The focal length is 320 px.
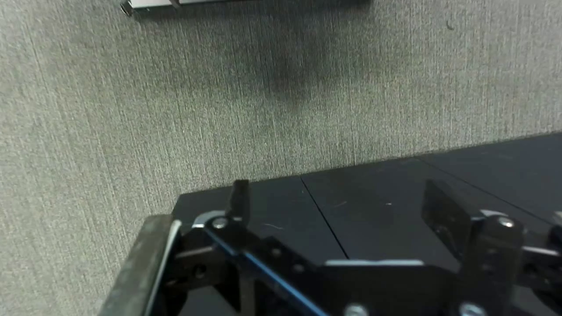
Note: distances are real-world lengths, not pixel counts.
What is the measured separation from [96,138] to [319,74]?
650mm

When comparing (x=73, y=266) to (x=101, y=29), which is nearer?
(x=101, y=29)

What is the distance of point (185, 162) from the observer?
3.090 feet

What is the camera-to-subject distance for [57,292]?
38.96 inches

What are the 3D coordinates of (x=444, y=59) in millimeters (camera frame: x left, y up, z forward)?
(-477, 292, 948)

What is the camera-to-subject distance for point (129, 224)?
3.170ft

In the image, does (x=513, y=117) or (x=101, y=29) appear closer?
(x=101, y=29)

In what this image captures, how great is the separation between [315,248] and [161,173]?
57.9 cm

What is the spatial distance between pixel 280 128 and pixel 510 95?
2.379 ft

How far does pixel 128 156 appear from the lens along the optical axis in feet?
3.013

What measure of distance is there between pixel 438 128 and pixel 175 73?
0.800 m

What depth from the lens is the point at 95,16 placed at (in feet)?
2.694

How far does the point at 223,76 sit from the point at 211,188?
33.1 centimetres

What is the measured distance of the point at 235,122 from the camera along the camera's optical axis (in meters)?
0.929

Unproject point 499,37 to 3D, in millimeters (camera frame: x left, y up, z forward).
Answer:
(-638, 356, 948)

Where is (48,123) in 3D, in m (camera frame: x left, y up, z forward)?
(0.636, 0.097, 0.875)

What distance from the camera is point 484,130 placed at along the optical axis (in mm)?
1021

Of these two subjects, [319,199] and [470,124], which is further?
[470,124]

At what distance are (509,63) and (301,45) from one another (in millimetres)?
637

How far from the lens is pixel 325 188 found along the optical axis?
0.824m

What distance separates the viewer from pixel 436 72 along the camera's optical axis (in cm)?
95.5
